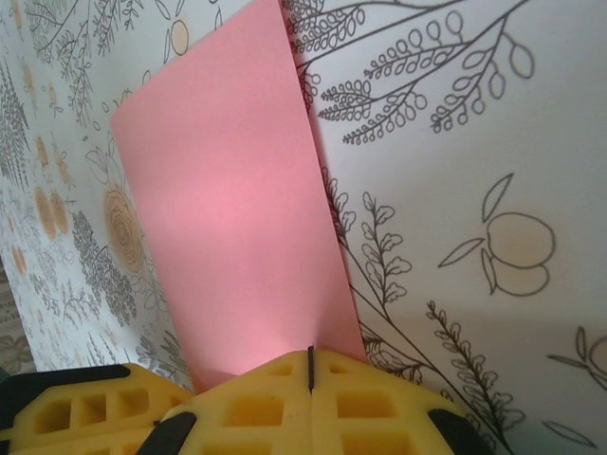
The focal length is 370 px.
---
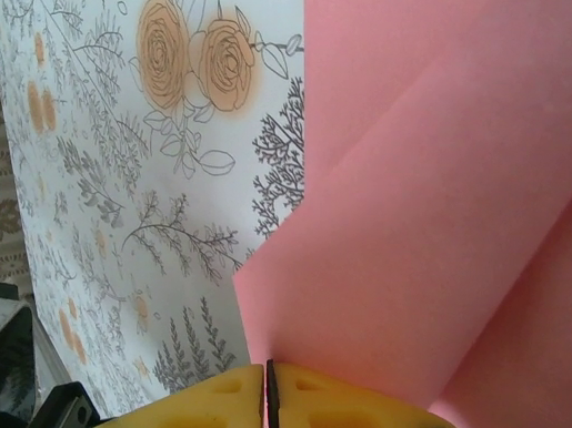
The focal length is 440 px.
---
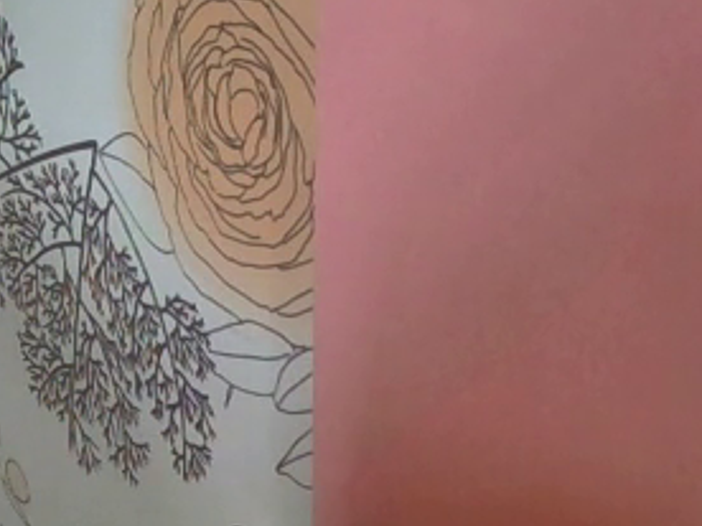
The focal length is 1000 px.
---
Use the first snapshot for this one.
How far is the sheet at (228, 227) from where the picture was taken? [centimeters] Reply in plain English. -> Estimated at 10.7cm.
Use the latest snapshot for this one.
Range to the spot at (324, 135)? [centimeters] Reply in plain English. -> 8.3cm from the camera.
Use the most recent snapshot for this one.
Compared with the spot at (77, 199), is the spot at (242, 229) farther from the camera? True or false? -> False.
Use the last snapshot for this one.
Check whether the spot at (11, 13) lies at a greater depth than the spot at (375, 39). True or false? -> True.
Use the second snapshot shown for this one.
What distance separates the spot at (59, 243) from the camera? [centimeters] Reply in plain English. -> The camera is 34.3cm from the spot at (59, 243).
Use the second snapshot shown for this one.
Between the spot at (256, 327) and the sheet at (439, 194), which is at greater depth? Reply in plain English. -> The spot at (256, 327), by depth.
